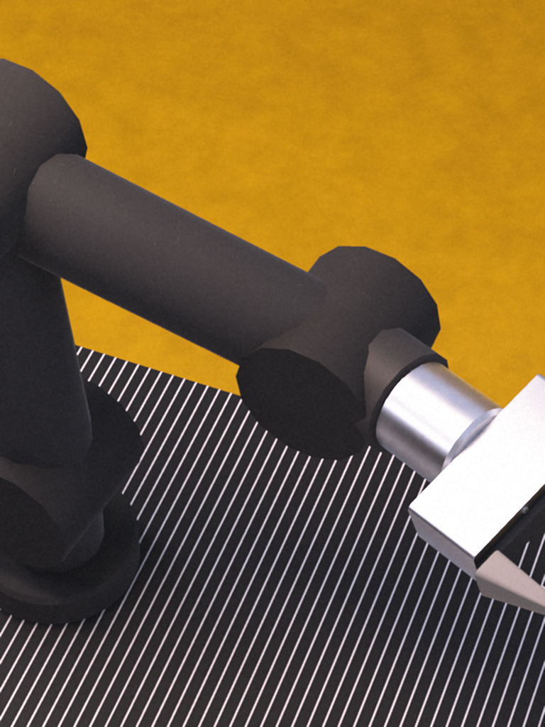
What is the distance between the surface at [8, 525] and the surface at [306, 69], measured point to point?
Around 6.2 feet, point to point.
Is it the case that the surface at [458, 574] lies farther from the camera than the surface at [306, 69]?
no
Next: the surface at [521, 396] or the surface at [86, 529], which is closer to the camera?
Should be the surface at [521, 396].
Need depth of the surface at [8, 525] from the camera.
That's 5.0 feet.
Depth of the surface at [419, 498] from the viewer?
Maybe 4.2 feet.
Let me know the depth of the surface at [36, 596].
About 5.1 feet from the camera.
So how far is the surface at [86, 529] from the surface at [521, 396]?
About 1.3 feet apart.
